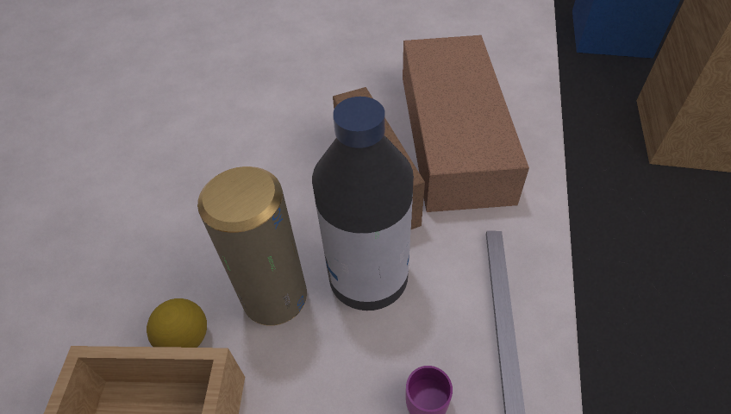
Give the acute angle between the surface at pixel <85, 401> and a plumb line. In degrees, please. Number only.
0
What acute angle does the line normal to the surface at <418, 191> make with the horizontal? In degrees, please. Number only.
0
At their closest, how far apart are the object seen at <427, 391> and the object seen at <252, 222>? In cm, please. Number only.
10.3
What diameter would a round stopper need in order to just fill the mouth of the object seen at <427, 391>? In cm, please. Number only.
2.8
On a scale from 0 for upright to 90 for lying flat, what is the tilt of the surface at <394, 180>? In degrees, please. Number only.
30
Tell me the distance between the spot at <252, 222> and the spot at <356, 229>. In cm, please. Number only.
6.6
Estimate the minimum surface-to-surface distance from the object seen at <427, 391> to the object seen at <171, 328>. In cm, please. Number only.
15.4
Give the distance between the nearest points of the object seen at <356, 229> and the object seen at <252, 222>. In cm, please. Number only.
1.9
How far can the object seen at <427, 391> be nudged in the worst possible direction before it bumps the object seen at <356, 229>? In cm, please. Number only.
6.4
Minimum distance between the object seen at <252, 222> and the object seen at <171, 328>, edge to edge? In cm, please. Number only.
2.7
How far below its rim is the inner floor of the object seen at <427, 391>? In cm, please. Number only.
2.1
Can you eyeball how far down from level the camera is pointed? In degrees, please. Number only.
51
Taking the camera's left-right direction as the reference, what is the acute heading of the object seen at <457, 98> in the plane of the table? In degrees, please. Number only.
86
